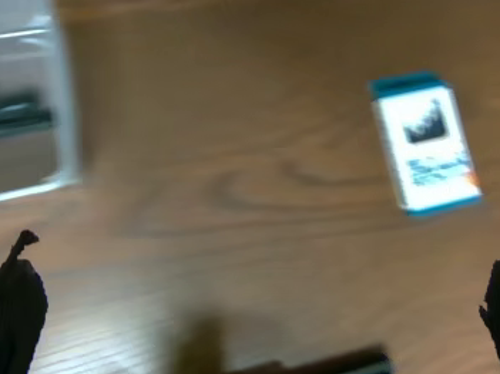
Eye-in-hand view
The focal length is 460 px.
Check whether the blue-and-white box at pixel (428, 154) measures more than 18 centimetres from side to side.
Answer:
No
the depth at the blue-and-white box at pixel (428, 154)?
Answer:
18.6 inches, roughly.
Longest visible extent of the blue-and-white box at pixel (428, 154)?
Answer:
Probably 5.8 inches.
